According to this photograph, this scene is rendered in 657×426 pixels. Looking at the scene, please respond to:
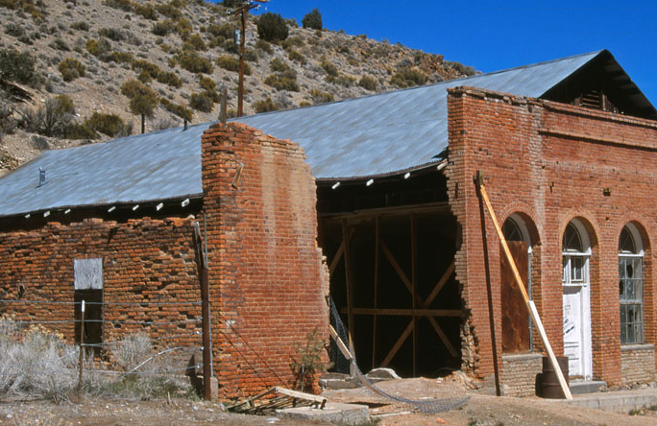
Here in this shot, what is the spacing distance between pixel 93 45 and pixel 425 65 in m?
28.3

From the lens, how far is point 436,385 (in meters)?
16.7

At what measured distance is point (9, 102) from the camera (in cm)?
4064

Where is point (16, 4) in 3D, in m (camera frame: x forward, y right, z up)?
(52.43, -17.12, 11.49)

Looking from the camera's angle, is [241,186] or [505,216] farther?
[505,216]

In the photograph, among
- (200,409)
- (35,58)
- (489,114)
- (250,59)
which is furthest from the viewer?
(250,59)

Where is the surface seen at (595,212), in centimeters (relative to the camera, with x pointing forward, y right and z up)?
(1946, 556, 1)

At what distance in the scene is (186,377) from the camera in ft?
46.3

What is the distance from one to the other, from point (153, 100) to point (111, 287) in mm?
31070

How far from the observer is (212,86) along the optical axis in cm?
5094

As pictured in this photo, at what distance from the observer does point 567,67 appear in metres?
20.2

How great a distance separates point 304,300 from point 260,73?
43.6 meters

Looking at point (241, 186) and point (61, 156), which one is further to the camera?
point (61, 156)

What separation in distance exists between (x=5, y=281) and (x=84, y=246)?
2.97m

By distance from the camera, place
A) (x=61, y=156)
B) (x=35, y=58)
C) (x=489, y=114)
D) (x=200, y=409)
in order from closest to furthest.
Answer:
(x=200, y=409) < (x=489, y=114) < (x=61, y=156) < (x=35, y=58)

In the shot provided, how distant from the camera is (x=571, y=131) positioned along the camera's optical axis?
19.1 meters

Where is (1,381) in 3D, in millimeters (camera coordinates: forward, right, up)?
(12738, -4338, -2237)

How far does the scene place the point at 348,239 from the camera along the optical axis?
65.7ft

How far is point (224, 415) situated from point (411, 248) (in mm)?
8034

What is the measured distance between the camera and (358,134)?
21.2 metres

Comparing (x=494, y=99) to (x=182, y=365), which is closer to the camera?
(x=182, y=365)

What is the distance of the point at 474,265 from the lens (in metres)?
16.9

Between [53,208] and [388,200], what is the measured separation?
700cm
